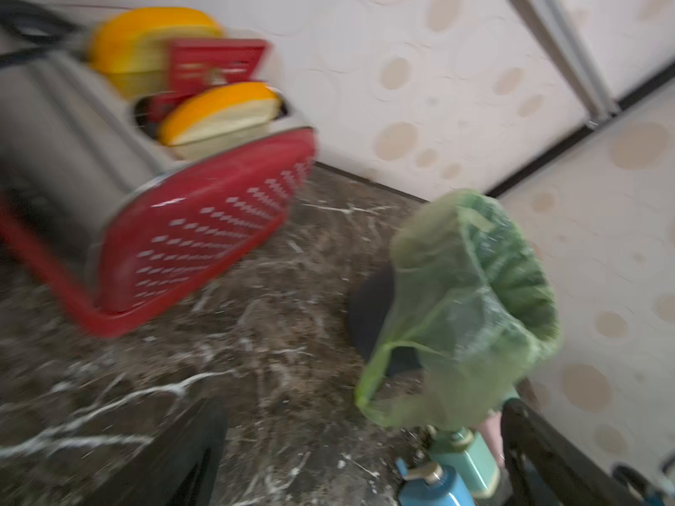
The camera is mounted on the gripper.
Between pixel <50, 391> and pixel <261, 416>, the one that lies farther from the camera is pixel <261, 416>.
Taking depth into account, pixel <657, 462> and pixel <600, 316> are 290 millimeters apart.
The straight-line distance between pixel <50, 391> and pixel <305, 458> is 252 millimeters.
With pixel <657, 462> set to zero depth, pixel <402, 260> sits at -200 millimeters.
